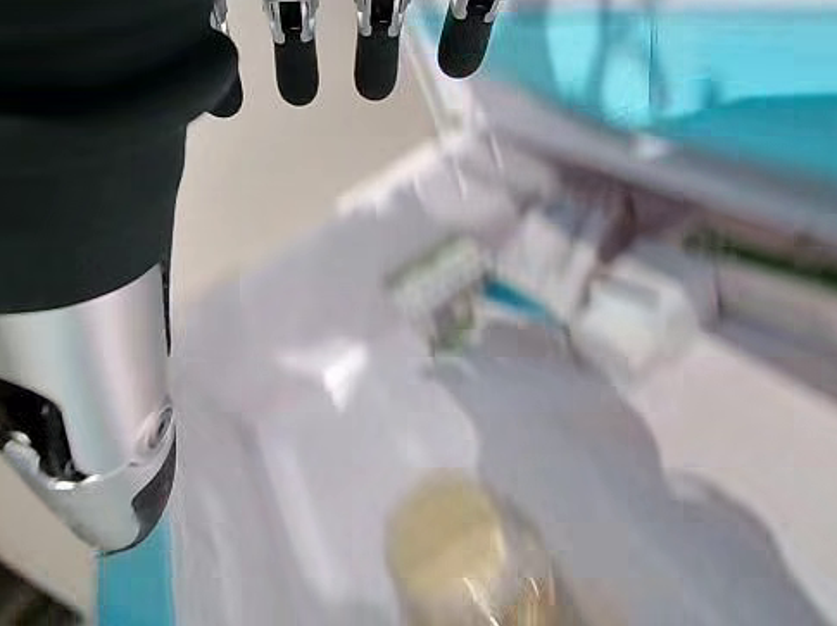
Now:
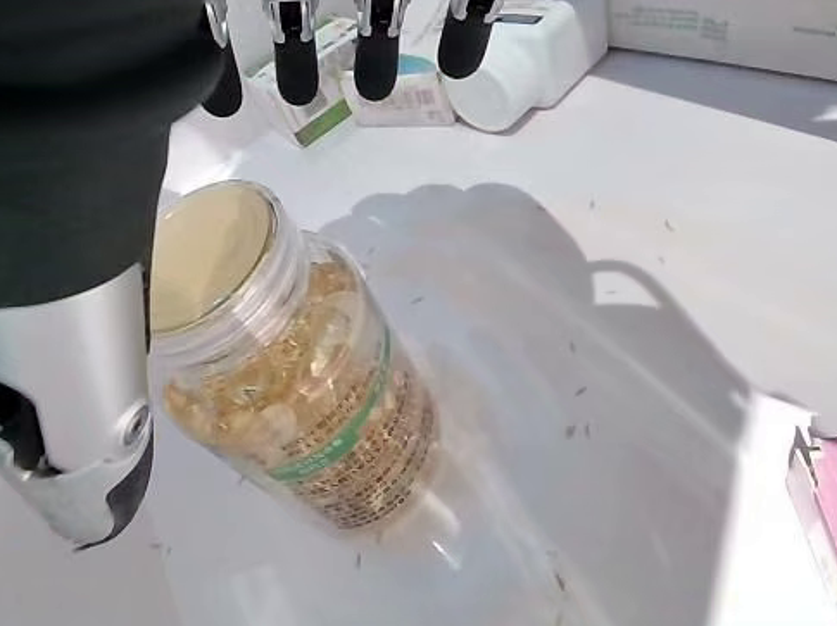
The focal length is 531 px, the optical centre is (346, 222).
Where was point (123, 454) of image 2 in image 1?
on the gripper
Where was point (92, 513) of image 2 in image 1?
on the gripper
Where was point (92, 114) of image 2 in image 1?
on the gripper
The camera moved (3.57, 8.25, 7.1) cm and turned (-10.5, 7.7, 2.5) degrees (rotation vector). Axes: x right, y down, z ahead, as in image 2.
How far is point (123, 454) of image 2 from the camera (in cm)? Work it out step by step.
Same point in image 1: it moves with the camera, so can't triangulate
Depth ≈ 7.2 cm
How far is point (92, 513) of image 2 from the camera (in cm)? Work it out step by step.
Same point in image 1: it moves with the camera, so can't triangulate
Depth ≈ 7.5 cm
